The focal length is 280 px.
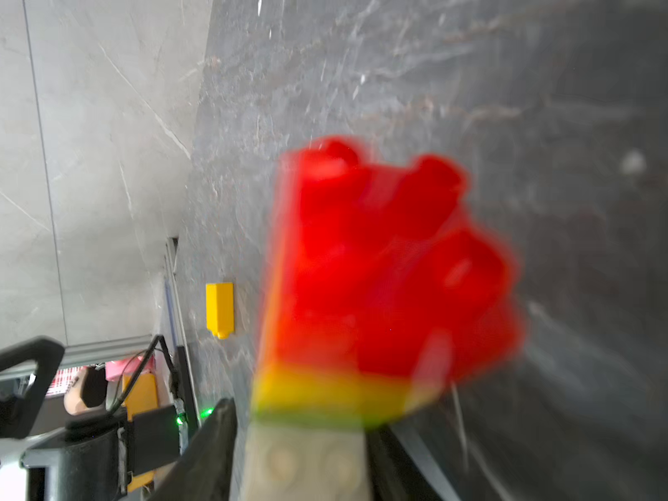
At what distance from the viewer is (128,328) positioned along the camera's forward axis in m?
0.611

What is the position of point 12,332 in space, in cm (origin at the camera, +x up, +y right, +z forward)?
(-15.1, -62.9, 46.8)

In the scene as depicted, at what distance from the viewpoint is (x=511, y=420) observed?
0.076 m

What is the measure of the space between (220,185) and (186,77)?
9.64 inches

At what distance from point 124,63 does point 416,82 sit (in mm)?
431

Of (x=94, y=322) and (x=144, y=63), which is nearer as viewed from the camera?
(x=144, y=63)

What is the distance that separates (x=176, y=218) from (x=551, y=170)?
0.553 m

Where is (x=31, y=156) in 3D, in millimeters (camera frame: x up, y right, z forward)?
(125, -428, 343)

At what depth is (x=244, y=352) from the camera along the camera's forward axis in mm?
210

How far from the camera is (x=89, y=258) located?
46.6 cm

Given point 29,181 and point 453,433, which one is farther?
point 29,181

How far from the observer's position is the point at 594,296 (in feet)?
0.215

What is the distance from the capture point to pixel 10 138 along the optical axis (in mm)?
321

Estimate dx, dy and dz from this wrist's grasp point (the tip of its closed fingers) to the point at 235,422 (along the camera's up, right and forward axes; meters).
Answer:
(-0.002, -0.020, -0.005)

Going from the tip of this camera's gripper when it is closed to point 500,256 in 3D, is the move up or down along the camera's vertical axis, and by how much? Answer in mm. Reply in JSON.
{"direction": "up", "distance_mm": 49}

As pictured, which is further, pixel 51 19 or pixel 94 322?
pixel 94 322

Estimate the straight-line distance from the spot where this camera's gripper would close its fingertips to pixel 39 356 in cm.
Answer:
16.9

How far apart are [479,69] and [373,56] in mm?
44

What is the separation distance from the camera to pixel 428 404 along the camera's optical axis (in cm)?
9.3

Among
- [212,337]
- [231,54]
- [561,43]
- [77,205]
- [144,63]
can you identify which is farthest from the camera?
[77,205]

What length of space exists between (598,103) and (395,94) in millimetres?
54

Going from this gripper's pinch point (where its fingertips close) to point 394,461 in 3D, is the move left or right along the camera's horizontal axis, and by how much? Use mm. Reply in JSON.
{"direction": "right", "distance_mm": 26}

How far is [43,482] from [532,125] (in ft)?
1.449

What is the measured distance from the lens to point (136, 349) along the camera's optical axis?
63.0 centimetres

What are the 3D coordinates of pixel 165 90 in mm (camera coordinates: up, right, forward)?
(218, -247, 380)

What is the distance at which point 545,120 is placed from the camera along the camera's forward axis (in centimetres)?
7.1

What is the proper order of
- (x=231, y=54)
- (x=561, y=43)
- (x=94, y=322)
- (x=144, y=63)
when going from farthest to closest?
1. (x=94, y=322)
2. (x=144, y=63)
3. (x=231, y=54)
4. (x=561, y=43)
